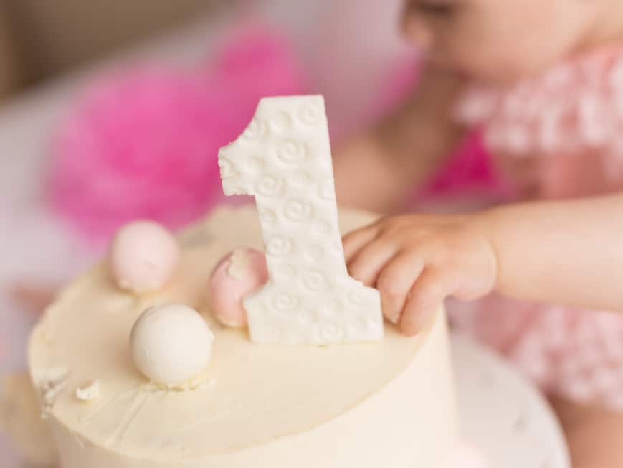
Input: Distance from camera: which is greater, the white sugar ball at (171, 344) or the surface at (619, 368)?
Output: The surface at (619, 368)
Input: Distance from camera: which is greater, the surface at (290, 329) or the surface at (509, 43)?
Output: The surface at (509, 43)
Input: Work out how far the pink sugar ball at (236, 284) is from the white sugar ball at (171, 344).
Output: 4.0 cm
Input: What's the depth of the pink sugar ball at (236, 284) in this frame?
Output: 48.6 cm
